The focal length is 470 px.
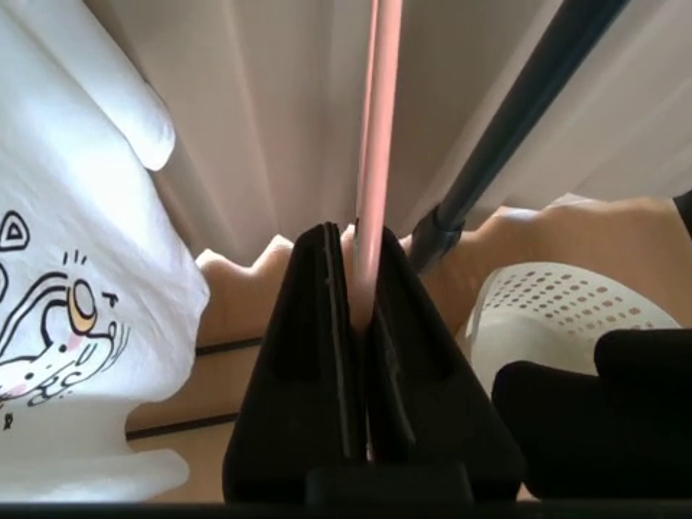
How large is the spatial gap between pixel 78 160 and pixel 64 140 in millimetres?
28

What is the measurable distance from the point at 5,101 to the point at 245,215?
1.842 feet

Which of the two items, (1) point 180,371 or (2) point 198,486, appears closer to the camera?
(1) point 180,371

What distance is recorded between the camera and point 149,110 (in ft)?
1.525

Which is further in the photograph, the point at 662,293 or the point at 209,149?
the point at 662,293

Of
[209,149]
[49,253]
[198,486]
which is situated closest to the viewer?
[49,253]

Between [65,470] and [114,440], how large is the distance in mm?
187

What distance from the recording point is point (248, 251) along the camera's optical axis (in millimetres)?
1005

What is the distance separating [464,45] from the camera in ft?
1.936

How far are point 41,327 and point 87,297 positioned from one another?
0.230ft

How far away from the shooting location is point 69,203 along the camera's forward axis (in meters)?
0.404

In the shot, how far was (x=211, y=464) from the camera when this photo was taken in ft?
3.271

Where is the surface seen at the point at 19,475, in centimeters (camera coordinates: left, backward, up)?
(27.2, -36.2, -18.0)

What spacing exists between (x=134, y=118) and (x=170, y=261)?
26.7 centimetres

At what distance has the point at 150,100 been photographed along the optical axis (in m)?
0.469

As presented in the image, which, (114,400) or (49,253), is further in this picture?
(114,400)

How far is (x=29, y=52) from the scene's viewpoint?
31.4 centimetres

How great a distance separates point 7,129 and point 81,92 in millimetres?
81

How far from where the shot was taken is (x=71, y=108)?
0.370m

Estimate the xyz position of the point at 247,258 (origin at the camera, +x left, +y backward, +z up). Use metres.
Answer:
(0.223, -1.033, 0.002)

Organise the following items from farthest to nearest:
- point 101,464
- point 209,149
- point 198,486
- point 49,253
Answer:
1. point 198,486
2. point 209,149
3. point 101,464
4. point 49,253

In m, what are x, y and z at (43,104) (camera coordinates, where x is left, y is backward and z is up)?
(0.235, -0.341, 0.121)

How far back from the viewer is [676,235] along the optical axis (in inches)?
50.73
